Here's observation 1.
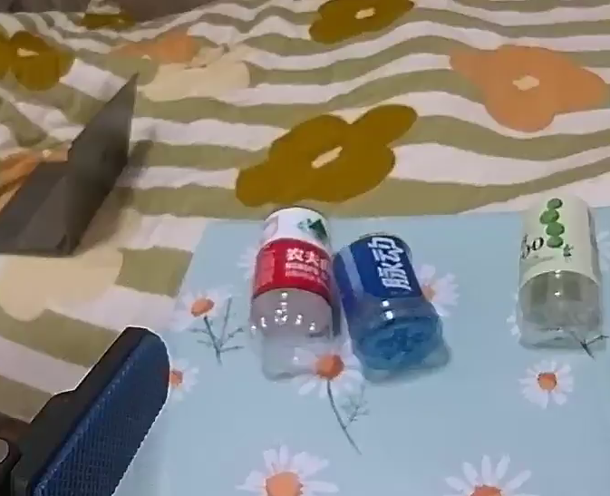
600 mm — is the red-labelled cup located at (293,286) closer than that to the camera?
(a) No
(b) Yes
b
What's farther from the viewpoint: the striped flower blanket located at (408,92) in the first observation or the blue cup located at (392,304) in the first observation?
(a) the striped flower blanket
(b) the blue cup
a
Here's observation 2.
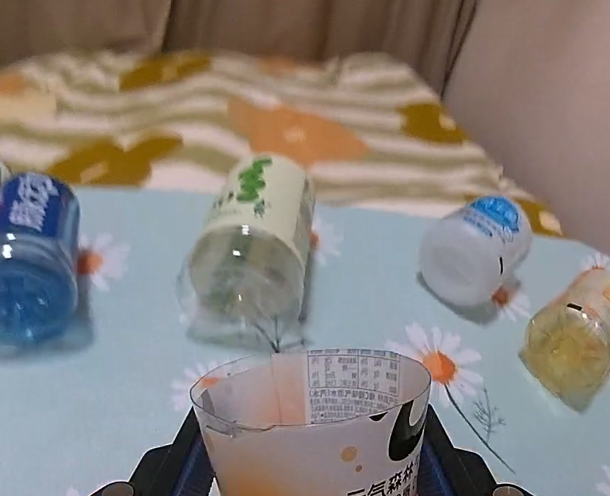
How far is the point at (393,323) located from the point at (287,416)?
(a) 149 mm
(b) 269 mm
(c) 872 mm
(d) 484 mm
a
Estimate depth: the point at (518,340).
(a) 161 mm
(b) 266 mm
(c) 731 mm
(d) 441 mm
b
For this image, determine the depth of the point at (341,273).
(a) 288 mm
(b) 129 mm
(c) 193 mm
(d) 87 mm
a
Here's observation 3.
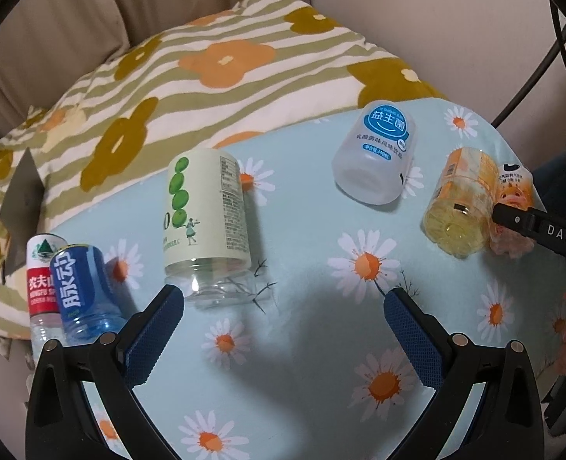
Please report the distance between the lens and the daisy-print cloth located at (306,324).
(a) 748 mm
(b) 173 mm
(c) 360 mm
b
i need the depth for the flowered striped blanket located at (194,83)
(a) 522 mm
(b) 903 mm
a
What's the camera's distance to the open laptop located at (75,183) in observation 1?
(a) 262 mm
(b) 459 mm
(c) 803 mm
c
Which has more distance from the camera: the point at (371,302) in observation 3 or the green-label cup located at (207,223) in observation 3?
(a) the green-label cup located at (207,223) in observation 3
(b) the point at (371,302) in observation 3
b
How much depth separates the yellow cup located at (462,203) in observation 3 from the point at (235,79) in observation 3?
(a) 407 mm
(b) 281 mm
a
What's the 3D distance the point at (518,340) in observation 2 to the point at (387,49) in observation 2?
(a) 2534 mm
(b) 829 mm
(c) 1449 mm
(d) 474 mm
c
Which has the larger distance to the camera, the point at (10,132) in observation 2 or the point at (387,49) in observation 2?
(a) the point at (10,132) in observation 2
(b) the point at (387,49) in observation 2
b
